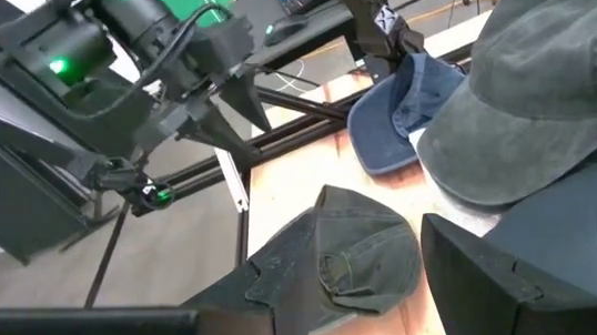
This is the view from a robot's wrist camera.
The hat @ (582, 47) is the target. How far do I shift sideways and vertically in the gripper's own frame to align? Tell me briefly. You'd move 13.2 cm right and 4.7 cm up.
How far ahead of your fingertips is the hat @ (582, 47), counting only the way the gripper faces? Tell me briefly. Roughly 12.6 cm.
